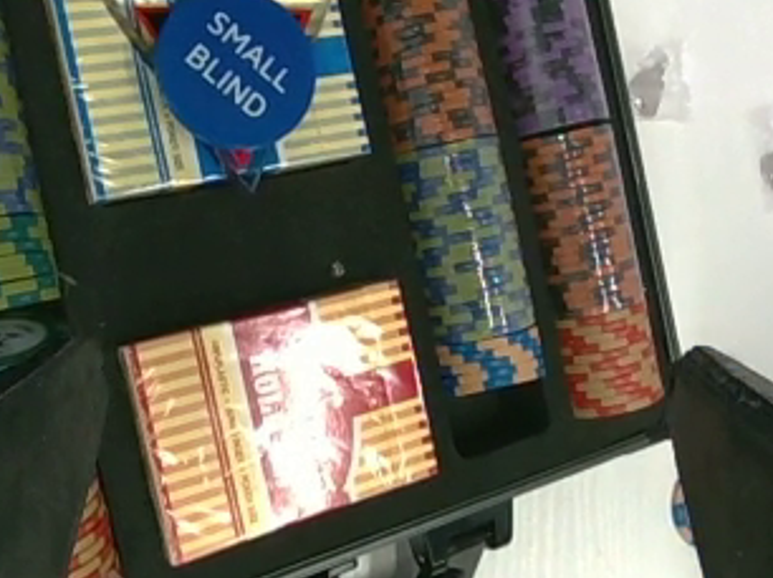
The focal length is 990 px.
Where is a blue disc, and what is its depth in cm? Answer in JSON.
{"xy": [236, 56], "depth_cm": 28.8}
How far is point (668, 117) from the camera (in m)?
0.462
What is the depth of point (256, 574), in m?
0.302
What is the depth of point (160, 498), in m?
0.283
